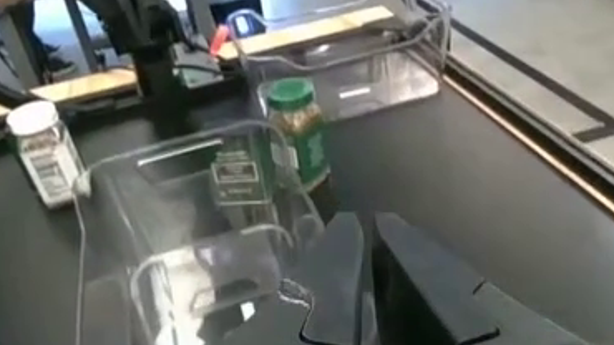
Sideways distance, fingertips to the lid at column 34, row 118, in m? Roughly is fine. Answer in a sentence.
Taken left-right from the claw, the lid at column 34, row 118 is located 0.24 m left.
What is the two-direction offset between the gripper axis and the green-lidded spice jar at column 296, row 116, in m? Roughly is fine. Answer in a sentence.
Aligning the claw with the green-lidded spice jar at column 296, row 116 in the gripper's own frame takes 0.03 m left and 0.07 m down.
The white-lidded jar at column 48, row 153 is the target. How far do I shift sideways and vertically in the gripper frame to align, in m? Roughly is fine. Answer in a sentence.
To line the gripper up with the white-lidded jar at column 48, row 153 in its own frame, it should move 0.23 m left and 0.10 m down.
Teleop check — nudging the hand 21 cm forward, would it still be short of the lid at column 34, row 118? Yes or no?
Yes.
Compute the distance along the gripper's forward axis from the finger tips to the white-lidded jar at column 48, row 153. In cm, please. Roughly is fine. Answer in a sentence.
Along where the gripper points, the separation between its tips and the white-lidded jar at column 48, row 153 is 31 cm.
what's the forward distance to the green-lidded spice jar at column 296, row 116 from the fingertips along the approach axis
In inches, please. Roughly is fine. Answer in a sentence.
The forward distance from the fingertips along the gripper's axis to the green-lidded spice jar at column 296, row 116 is 12 in.
